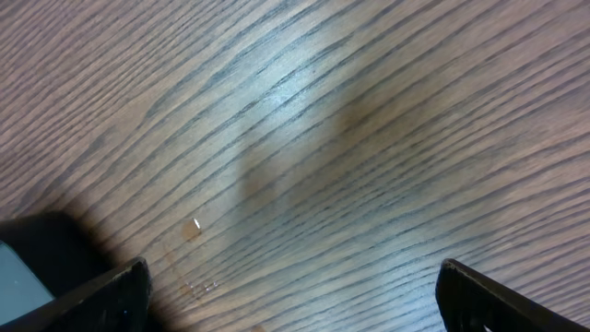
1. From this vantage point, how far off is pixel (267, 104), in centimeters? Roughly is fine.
Looking through the camera, pixel (267, 104) is about 16 centimeters away.
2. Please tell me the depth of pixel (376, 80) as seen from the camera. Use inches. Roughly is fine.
The distance between the lens and pixel (376, 80) is 6 inches.
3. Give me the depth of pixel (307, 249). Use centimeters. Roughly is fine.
Pixel (307, 249) sits 18 centimeters from the camera.
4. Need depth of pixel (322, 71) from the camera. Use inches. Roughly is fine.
Seen from the camera, pixel (322, 71) lies at a depth of 6 inches.
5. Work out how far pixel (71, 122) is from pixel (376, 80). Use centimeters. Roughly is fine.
A straight line from pixel (71, 122) to pixel (376, 80) would be 18 centimeters long.
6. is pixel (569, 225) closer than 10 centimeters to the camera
no
